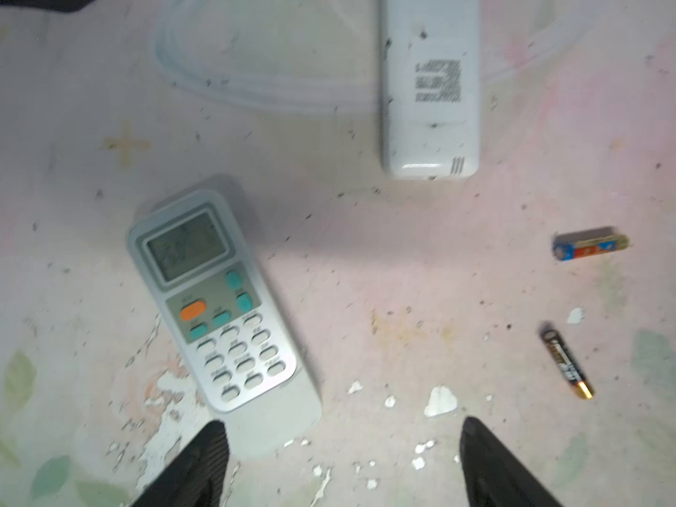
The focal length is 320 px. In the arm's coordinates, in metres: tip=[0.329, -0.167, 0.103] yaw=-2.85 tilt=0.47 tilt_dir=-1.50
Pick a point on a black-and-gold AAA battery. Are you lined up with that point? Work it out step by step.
Black-and-gold AAA battery: at (553, 339)
Going straight down, the gripper lands at: (318, 338)
Offset right in the image ≈ 0.144 m
Offset up in the image ≈ -0.004 m
Image right, in the arm's axes = (cos(yaw), sin(yaw)) = (cos(-2.85), sin(-2.85)) = (-0.958, -0.287)
Image up, in the arm's axes = (-sin(yaw), cos(yaw)) = (0.287, -0.958)
Move = offset right × image right + offset up × image up = 0.144 × (-0.958, -0.287) + (-0.004) × (0.287, -0.958) = (-0.139, -0.037) m
New position = tip + move = (0.329, -0.167) + (-0.139, -0.037) = (0.190, -0.204) m
Distance to move = √((-0.139)² + (-0.037)²) = 0.144 m
Lined up (within 0.02 m)? 0.144 ≥ 0.02, so no
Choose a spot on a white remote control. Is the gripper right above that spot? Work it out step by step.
White remote control: at (189, 251)
Going straight down, the gripper lands at: (318, 338)
Offset right in the image ≈ -0.068 m
Offset up in the image ≈ 0.049 m
Image right, in the arm's axes = (cos(yaw), sin(yaw)) = (cos(-2.85), sin(-2.85)) = (-0.958, -0.287)
Image up, in the arm's axes = (-sin(yaw), cos(yaw)) = (0.287, -0.958)
Move = offset right × image right + offset up × image up = -0.068 × (-0.958, -0.287) + 0.049 × (0.287, -0.958) = (0.079, -0.027) m
New position = tip + move = (0.329, -0.167) + (0.079, -0.027) = (0.408, -0.194) m
Distance to move = √(0.079² + (-0.027)²) = 0.083 m
Lined up (within 0.02 m)? 0.083 ≥ 0.02, so no
